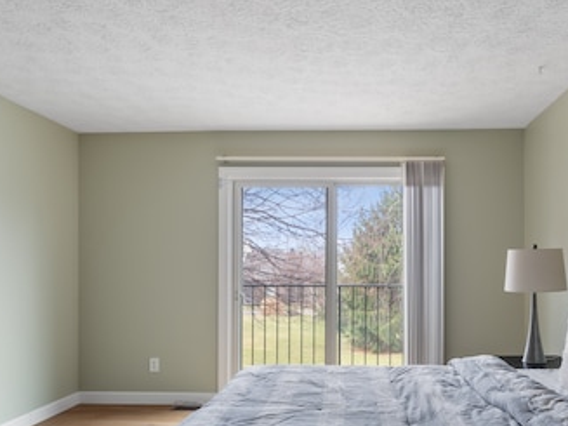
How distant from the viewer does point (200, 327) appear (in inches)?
192

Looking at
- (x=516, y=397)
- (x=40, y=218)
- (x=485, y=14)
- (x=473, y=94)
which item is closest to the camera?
(x=516, y=397)

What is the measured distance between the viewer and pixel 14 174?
14.3 feet

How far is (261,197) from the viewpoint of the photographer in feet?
16.2

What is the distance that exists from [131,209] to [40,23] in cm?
226

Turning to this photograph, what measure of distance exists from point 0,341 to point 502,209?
13.3 feet

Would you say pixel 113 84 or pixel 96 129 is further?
pixel 96 129

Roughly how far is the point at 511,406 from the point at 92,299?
4.06 metres

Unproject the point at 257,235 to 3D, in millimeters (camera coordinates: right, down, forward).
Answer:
(-215, 215, 4926)

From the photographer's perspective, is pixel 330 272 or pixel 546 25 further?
pixel 330 272

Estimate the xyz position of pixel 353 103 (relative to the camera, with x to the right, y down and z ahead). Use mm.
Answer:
(520, -783, 4091)

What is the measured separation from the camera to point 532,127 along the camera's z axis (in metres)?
4.48

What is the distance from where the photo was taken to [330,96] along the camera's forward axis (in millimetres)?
3954

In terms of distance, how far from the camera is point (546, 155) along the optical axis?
4143 millimetres

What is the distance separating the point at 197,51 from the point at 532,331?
261 centimetres

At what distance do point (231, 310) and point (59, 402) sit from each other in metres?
1.61

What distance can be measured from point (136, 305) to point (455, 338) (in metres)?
2.82

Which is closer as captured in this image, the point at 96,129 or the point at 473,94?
the point at 473,94

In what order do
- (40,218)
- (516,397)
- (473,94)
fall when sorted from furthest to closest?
(40,218)
(473,94)
(516,397)

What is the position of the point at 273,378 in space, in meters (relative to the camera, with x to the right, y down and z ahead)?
(-0.05, 0.84, 2.72)

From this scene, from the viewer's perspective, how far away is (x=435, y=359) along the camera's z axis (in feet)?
14.6

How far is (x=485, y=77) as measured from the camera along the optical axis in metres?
3.51

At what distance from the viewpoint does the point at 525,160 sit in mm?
4605
